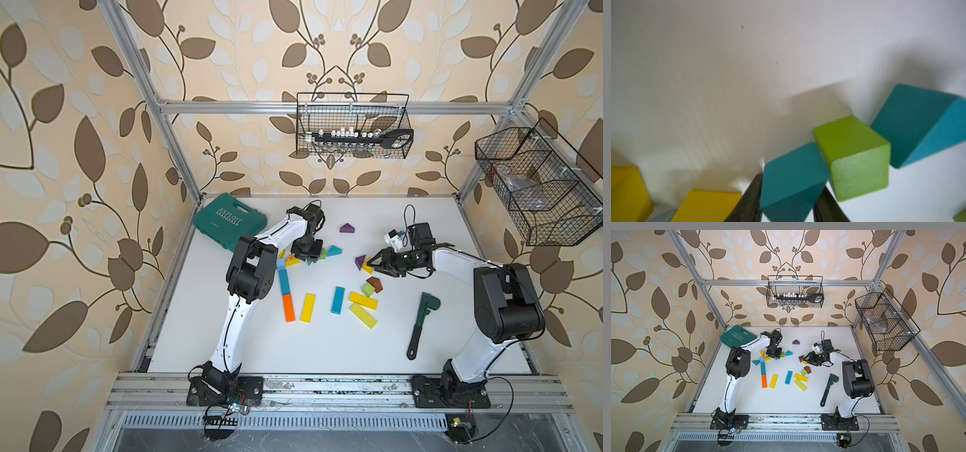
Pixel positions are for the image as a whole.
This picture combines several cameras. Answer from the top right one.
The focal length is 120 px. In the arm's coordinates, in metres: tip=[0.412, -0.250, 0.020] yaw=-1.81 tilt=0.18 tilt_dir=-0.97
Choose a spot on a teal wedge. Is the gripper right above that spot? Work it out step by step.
Teal wedge: pixel (793, 172)
Where the gripper would land: (788, 180)
Error right in the image ≈ 0.001 m
Error up in the image ≈ 0.022 m
Image right, in the arm's axes = (cos(yaw), sin(yaw)) = (cos(-1.81), sin(-1.81)) = (-0.237, -0.972)
Image up, in the arm's axes = (-sin(yaw), cos(yaw)) = (0.972, -0.237)
Move = error right × image right + error up × image up = 0.001 × (-0.237, -0.972) + 0.022 × (0.972, -0.237) = (0.021, -0.006) m
Goal = tip + move = (0.412, -0.250) + (0.021, -0.006) = (0.433, -0.256) m
Distance to move = √(0.021² + (-0.006)²) = 0.022 m
Lined up (within 0.02 m)? 0.022 ≥ 0.02, so no
